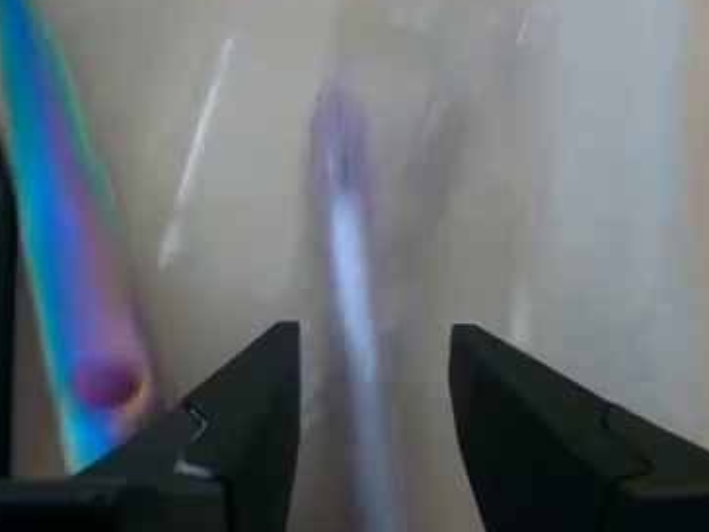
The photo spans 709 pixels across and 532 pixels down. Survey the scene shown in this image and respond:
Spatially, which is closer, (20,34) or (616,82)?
(20,34)

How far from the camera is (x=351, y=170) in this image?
0.424 ft

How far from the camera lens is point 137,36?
0.121 metres

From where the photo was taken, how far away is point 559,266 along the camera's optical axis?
0.137 metres

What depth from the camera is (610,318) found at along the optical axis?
13.9cm

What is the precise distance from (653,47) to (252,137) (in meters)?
0.100

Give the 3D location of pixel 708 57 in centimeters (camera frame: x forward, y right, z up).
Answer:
(15.7, 8.7, 5.1)

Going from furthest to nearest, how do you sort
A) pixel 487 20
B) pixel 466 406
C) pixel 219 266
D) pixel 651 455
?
pixel 487 20 > pixel 219 266 > pixel 466 406 > pixel 651 455

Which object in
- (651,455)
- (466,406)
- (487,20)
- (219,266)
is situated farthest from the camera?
(487,20)

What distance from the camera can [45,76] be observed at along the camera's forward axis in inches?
4.31

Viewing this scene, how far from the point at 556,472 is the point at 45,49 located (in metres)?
0.109

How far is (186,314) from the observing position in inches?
4.55

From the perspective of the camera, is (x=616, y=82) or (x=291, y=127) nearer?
(x=291, y=127)

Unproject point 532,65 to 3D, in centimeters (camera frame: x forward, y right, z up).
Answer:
(14.5, 4.1, 4.6)

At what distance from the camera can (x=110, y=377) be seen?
102mm

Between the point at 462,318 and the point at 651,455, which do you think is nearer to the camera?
the point at 651,455

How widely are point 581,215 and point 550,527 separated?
0.084 meters

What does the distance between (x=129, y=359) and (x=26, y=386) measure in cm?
1.9

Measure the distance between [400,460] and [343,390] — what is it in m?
0.018

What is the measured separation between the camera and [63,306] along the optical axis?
0.102 meters

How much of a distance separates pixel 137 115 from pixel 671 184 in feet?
0.389

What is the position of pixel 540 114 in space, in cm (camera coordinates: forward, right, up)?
(14.3, 4.2, 3.4)

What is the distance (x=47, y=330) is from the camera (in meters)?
0.102
